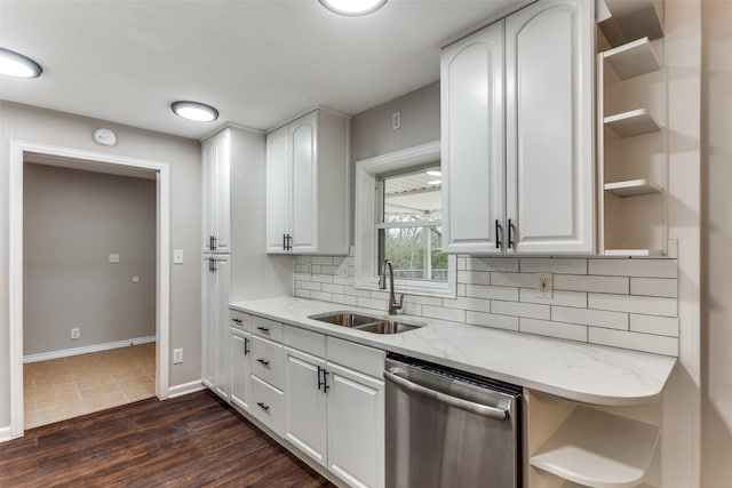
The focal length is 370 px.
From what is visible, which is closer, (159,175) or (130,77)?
(130,77)

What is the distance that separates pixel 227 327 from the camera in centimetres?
308

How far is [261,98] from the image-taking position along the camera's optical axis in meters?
2.59

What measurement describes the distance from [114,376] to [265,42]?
3.71 meters

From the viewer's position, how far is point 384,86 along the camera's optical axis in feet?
7.87

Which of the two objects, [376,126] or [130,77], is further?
[376,126]

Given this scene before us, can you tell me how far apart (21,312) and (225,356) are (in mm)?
1438

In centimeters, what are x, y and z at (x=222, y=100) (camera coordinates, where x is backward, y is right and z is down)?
(-260, -101, -101)

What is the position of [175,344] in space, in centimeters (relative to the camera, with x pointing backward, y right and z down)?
(-333, -171, 90)

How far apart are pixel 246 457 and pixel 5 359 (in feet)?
6.03

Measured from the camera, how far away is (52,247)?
4.43 m

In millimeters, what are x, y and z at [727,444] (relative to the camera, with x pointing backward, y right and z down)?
(-1392, 1360, 752)

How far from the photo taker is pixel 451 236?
1858mm

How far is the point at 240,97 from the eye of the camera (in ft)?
8.41

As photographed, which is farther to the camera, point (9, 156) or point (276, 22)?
point (9, 156)

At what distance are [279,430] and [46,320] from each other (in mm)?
3763

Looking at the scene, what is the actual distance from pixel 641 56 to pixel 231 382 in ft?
10.6

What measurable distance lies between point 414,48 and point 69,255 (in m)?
4.83

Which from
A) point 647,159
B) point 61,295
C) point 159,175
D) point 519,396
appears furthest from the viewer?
point 61,295

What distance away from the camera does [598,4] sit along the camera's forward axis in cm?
140

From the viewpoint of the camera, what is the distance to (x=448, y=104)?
6.13ft

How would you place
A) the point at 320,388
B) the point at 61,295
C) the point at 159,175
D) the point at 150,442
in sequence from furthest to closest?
the point at 61,295, the point at 159,175, the point at 150,442, the point at 320,388

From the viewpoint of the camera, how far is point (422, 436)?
1.55m
